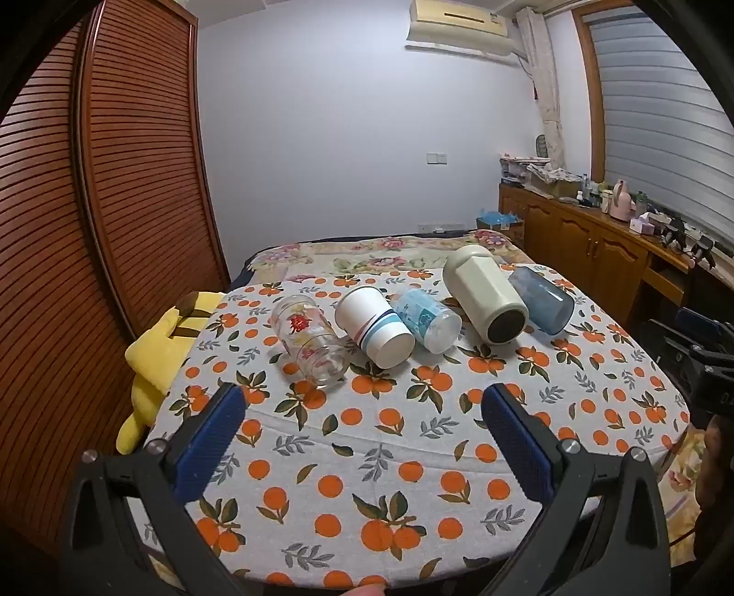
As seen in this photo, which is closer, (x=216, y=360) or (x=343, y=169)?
(x=216, y=360)

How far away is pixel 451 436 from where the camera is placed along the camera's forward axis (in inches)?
9.06

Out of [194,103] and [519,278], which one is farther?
[194,103]

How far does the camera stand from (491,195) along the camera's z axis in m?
2.164

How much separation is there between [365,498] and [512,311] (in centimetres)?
25.3

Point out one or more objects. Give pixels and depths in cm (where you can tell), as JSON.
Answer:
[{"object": "blue translucent cup", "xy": [542, 294], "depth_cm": 33.4}, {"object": "wooden louvred wardrobe", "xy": [115, 184]}, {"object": "yellow plush toy", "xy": [161, 349], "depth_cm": 45.8}, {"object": "orange-print tablecloth", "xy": [367, 459], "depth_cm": 21.7}, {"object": "cream faceted cup", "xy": [484, 294], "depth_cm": 32.1}]

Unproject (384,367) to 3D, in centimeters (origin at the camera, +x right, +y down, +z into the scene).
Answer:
(2.1, 7.0, 30.7)

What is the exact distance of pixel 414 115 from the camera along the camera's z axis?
1.792 meters

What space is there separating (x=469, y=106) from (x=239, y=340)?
237.8cm

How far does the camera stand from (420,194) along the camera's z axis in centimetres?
214.3

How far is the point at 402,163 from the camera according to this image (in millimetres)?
2001

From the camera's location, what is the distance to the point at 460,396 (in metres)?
0.270

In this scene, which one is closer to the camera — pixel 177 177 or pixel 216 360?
pixel 216 360

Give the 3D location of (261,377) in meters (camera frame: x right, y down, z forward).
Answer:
(-0.122, 0.086, 0.310)

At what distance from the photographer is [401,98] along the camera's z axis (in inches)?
67.45

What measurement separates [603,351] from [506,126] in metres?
2.371

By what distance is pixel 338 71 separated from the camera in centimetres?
155.6

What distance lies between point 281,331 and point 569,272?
1.786 m
